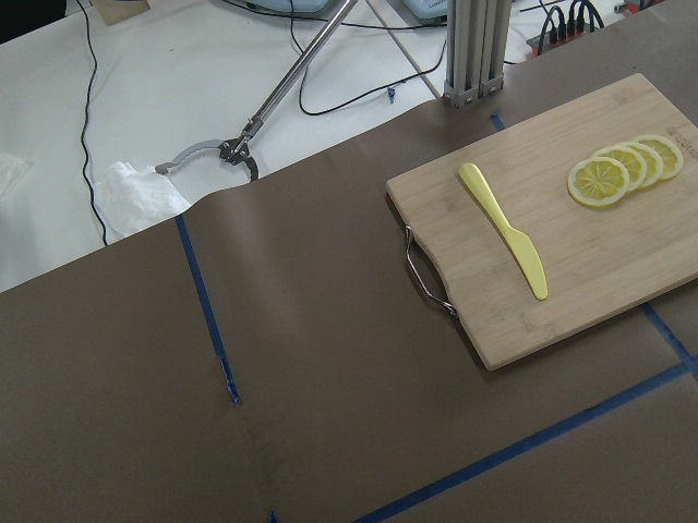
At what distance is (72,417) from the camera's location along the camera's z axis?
530 mm

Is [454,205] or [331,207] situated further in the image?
[331,207]

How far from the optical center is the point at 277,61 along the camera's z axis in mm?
897

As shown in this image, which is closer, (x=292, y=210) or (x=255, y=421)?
(x=255, y=421)

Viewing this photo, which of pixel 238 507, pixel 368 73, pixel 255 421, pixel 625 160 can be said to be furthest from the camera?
pixel 368 73

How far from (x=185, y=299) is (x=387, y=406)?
0.258m

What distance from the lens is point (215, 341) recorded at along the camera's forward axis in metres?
0.545

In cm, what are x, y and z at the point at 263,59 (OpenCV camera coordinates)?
(-15.4, -36.6, 90.5)

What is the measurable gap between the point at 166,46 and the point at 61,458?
76.1cm

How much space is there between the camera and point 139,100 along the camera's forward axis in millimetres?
904

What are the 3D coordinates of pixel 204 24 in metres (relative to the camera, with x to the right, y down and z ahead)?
(-0.279, -0.463, 0.976)

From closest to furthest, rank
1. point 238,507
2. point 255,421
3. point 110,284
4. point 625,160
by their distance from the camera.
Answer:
point 238,507, point 255,421, point 625,160, point 110,284

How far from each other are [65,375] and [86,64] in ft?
2.254

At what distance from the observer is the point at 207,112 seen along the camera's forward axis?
863 millimetres

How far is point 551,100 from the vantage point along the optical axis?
620mm

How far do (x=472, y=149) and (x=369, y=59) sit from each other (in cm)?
37.1

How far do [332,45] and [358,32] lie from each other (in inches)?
2.09

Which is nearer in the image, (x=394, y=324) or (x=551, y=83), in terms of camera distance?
(x=394, y=324)

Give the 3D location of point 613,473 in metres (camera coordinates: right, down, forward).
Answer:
(0.224, 0.178, 0.429)

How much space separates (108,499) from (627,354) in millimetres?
511

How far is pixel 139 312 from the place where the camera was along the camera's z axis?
0.576 meters

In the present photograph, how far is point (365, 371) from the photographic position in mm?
503

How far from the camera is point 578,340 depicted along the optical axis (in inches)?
19.07
